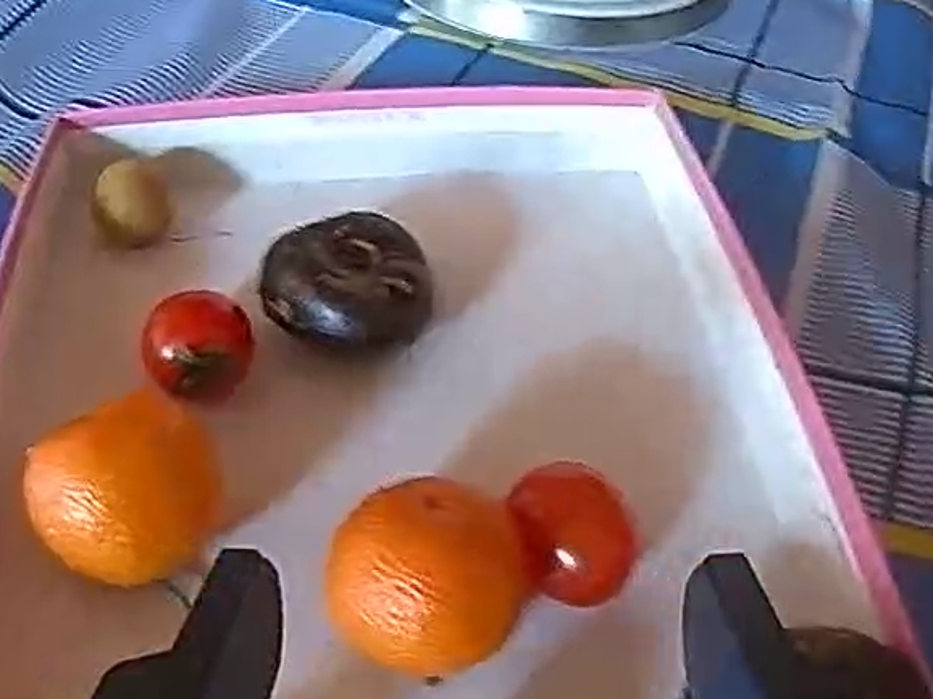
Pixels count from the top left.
Question: Does the width of the dark wrinkled fruit seen at x=346, y=284 exceed 3 centimeters?
Answer: yes

Question: Depth estimate for the dark wrinkled fruit seen at x=346, y=284, please. In cm, please.
Answer: The range from the camera to the dark wrinkled fruit seen at x=346, y=284 is 23.6 centimeters.

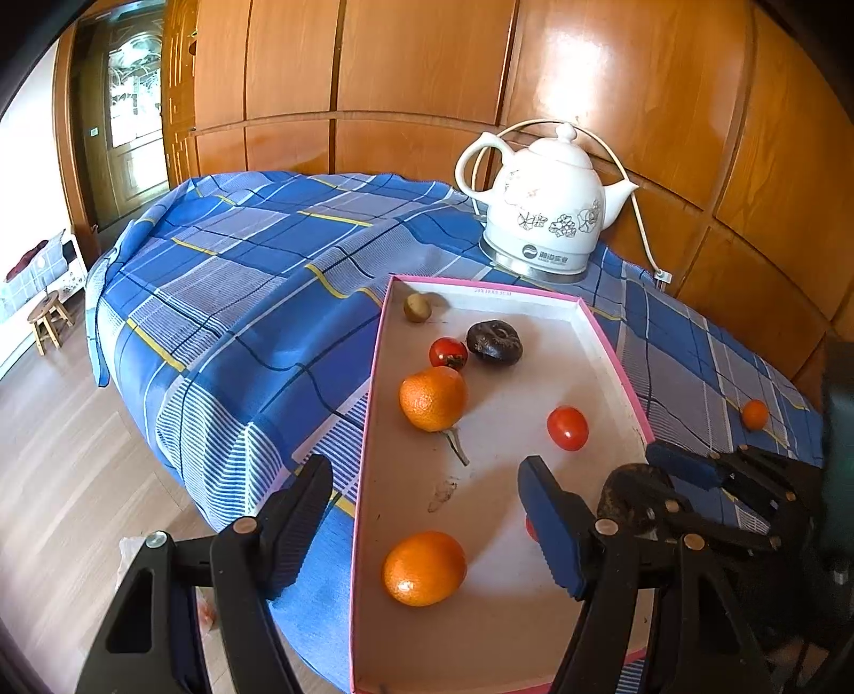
Question: Does the width of the large orange seen at x=434, y=396 exceed 8.5 centimeters?
Answer: no

Question: Depth estimate for the small orange fruit seen at x=425, y=567, please. In cm, please.
Answer: The range from the camera to the small orange fruit seen at x=425, y=567 is 12.1 centimeters.

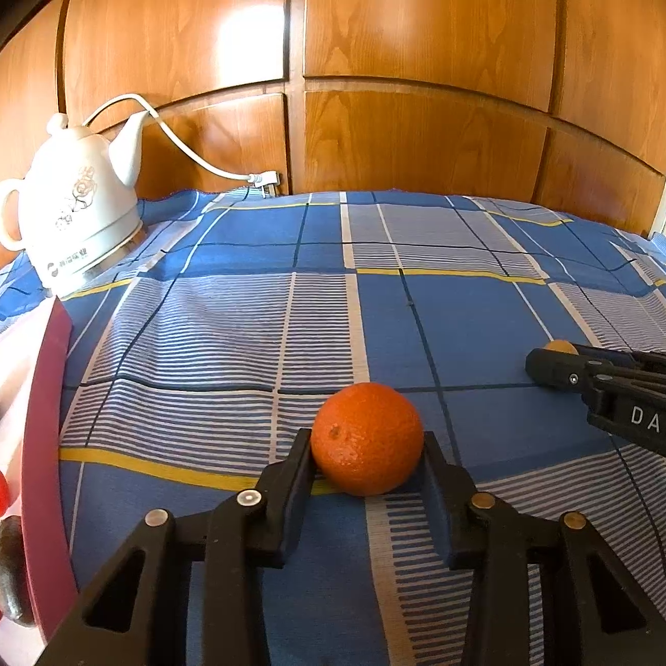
Question: Does the width of the orange seen at x=368, y=433 exceed 8 centimeters?
Answer: no

Question: Depth estimate for the orange seen at x=368, y=433, please. In cm, please.
Answer: The range from the camera to the orange seen at x=368, y=433 is 9.5 centimeters.

